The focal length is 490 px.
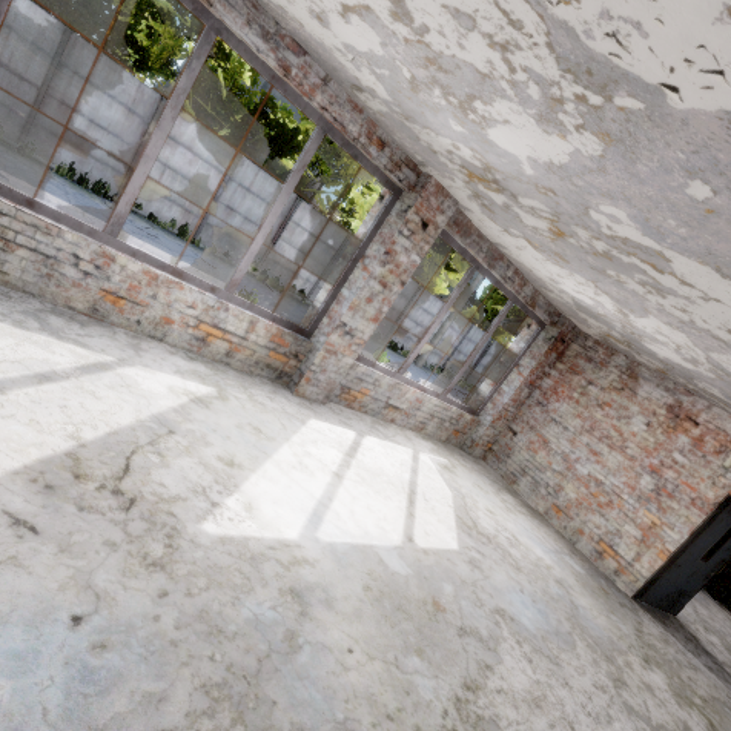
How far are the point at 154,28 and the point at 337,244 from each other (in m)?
9.82

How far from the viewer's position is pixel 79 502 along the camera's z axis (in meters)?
2.71

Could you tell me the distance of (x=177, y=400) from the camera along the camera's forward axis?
14.7 feet

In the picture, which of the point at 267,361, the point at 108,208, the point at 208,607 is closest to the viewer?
the point at 208,607

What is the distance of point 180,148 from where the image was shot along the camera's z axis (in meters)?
18.2

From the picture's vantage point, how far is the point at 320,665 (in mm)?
2620

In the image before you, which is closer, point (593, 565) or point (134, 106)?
point (593, 565)

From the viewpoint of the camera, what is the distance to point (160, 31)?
722 inches

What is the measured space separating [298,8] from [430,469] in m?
5.55

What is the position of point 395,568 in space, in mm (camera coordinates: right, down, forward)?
(258, 1741, 4036)

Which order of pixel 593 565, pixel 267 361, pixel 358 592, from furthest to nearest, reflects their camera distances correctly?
1. pixel 593 565
2. pixel 267 361
3. pixel 358 592

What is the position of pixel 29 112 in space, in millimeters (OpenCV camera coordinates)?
(-9983, -7438, 15690)

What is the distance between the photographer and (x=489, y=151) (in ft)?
13.3

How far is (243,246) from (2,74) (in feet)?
28.3

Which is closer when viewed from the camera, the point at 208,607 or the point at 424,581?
the point at 208,607

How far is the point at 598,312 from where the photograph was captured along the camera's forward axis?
22.8 ft

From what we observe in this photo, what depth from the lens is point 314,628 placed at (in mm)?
2853

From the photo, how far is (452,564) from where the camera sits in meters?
4.76

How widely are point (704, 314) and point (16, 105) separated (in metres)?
18.7

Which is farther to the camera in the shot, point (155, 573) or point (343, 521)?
point (343, 521)

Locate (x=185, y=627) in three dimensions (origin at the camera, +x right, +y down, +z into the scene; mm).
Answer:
(-894, 1306, 2361)

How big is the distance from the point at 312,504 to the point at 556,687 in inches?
100

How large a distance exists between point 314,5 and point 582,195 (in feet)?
7.70
